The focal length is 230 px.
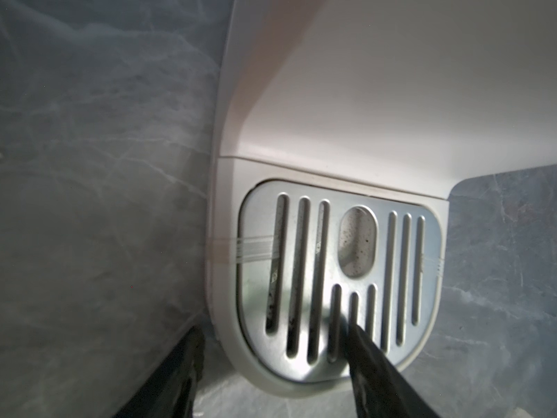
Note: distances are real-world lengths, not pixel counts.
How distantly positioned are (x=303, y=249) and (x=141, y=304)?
0.066 meters

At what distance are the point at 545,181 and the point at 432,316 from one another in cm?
22.6

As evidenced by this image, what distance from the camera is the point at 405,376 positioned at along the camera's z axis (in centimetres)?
14.8

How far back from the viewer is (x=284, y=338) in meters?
0.085

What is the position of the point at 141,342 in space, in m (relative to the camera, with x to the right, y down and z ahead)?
(-0.053, 0.048, 0.091)

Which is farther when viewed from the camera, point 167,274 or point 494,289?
point 494,289

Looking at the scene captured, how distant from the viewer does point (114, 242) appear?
3.43 inches

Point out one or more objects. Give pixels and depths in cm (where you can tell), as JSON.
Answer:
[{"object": "white coffee machine", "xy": [420, 90]}, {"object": "slotted drip tray", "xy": [339, 271], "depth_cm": 9.5}]

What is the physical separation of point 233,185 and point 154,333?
0.064 m

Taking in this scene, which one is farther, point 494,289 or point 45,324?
point 494,289

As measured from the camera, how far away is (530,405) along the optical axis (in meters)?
0.210

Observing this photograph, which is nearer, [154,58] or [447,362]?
[154,58]

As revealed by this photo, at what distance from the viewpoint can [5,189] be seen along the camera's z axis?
0.075 meters

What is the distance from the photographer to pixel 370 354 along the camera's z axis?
8.1 cm

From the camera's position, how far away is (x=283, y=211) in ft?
0.285

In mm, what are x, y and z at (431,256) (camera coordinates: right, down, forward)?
(75, 22, 116)

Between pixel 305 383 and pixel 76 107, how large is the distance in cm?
12.6

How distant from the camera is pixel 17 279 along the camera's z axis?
0.076 m
